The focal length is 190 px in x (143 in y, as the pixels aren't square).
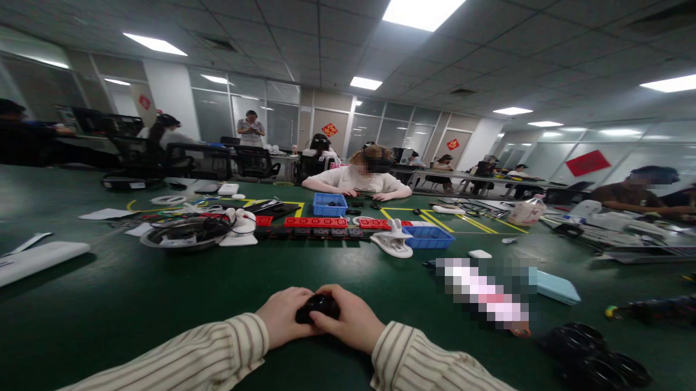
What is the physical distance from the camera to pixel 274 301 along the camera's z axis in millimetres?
271

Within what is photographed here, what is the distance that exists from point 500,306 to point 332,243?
0.394 m

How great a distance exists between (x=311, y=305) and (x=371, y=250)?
0.275 meters

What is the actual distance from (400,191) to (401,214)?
33.5cm

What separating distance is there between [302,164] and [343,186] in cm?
159.6

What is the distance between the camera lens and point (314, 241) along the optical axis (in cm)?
52.6

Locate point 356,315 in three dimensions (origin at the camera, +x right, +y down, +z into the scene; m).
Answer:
(0.012, 0.223, 0.246)

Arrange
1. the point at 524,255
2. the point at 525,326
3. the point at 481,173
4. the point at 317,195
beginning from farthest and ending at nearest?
the point at 481,173
the point at 317,195
the point at 524,255
the point at 525,326

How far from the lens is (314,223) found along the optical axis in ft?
1.895

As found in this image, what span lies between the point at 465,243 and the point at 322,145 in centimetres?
217.1

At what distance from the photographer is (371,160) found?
3.368ft

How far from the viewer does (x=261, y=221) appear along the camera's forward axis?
554mm

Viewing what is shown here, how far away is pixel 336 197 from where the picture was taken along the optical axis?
2.870ft

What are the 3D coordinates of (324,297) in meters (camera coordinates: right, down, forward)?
(-0.037, 0.213, 0.278)

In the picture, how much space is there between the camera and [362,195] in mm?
1068

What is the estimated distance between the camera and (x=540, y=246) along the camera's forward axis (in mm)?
681

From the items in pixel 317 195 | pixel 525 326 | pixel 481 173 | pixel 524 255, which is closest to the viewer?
pixel 525 326

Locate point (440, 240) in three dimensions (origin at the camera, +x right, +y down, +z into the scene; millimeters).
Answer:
(282, 185, 553)

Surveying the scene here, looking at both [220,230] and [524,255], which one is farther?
[524,255]

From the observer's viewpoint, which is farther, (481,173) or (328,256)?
(481,173)

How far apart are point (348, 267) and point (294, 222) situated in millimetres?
245

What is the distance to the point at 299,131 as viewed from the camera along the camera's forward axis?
5.370 m

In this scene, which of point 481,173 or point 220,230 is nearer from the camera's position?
point 220,230
